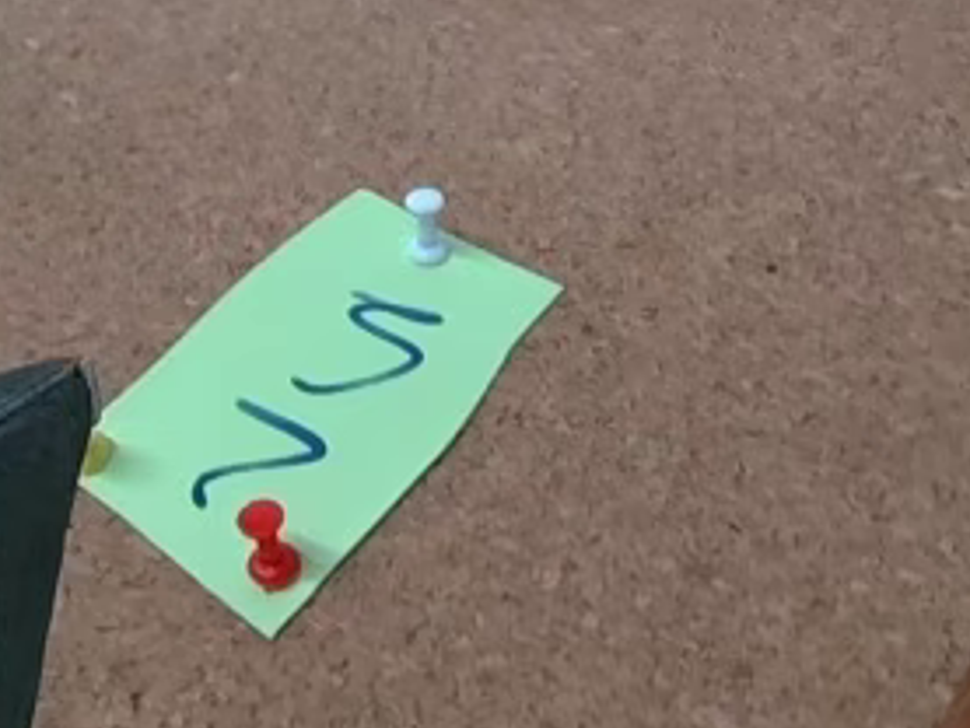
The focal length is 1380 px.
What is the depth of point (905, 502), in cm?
19.4
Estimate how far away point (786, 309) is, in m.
0.223
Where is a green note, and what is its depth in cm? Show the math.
Pixel: (323, 404)
Edge pixels: (164, 551), (427, 266)
Size in the image = sqrt((427 - 164)**2 + (551 - 266)**2) = 388 px
Actual size ~ 6.6 cm
Depth = focal length * actual size / size in the image = 1380 * 6.6 / 388 = 23.5 cm
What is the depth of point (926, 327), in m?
0.216
